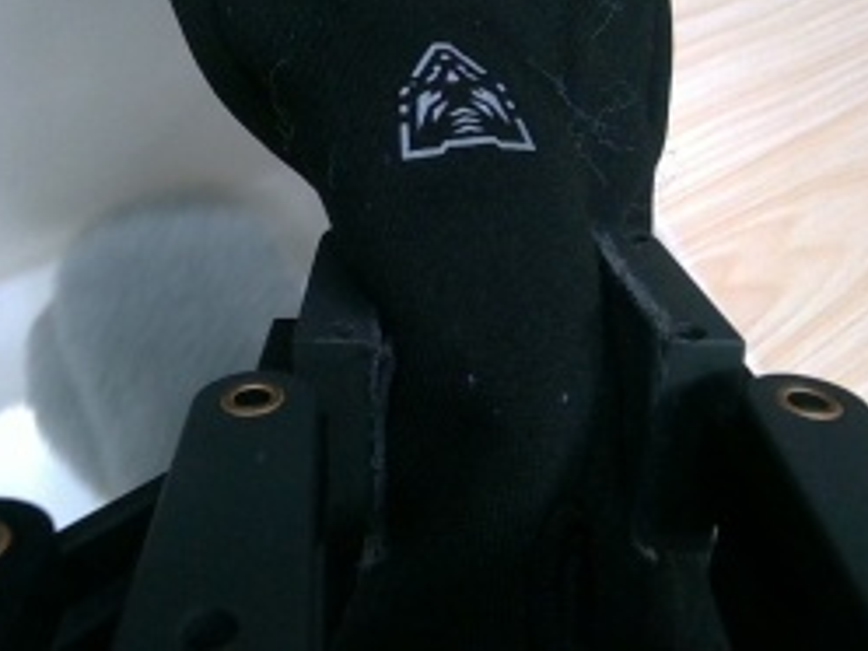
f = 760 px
Can you estimate how wide the small white emblem @ x=470, y=106 actually is?
1.3 centimeters
What is the distance between the camera and the glove @ x=470, y=285?
8.3 centimeters
